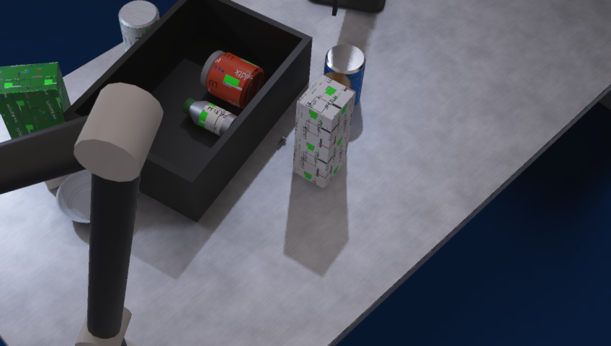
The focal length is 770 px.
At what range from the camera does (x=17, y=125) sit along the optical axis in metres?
1.30

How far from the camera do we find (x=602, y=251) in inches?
83.16

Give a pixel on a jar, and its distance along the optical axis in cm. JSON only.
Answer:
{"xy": [231, 78], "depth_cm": 140.2}

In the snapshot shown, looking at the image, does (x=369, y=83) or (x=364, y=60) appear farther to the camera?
(x=369, y=83)

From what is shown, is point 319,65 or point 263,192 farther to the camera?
point 319,65

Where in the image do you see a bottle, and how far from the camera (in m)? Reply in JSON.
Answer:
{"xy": [209, 115], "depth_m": 1.392}

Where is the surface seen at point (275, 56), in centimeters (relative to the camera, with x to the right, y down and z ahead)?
(-5.8, -22.4, 149.0)

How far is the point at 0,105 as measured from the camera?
49.24 inches

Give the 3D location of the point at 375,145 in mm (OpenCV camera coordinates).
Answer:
(128, -51, 1430)

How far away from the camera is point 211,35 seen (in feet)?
5.08

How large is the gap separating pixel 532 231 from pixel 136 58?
1251 millimetres

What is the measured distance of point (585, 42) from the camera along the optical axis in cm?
161.1

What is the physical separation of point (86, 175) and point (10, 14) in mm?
1424

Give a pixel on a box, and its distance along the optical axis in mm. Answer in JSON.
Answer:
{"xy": [32, 97], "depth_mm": 1247}

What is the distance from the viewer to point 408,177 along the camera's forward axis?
1.39m

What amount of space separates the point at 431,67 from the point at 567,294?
2.749 ft

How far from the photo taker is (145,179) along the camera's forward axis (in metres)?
1.30

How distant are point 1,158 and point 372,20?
108.4 centimetres

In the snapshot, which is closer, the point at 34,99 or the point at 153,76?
the point at 34,99

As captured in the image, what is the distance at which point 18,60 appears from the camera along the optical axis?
7.899 feet
